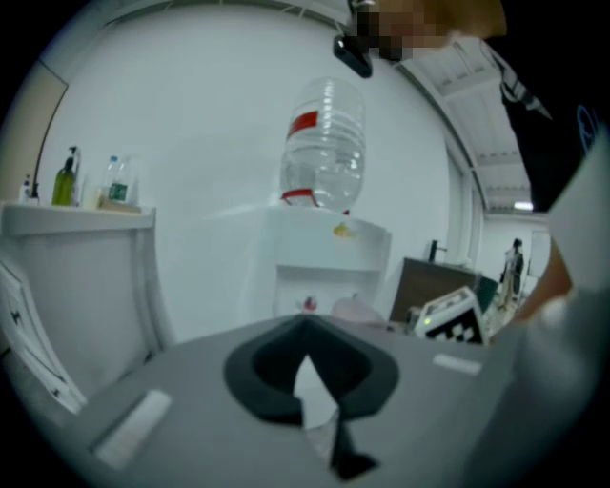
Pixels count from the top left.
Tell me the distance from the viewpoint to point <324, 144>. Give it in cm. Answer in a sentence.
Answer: I'd estimate 29.2 centimetres.
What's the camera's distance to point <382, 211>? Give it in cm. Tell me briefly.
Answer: Looks like 75.4 centimetres.
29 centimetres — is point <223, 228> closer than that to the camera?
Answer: nope
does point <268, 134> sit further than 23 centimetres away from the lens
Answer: yep
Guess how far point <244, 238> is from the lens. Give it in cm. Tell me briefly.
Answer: Maybe 52.1 centimetres.
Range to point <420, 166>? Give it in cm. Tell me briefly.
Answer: 88.3 centimetres or so.
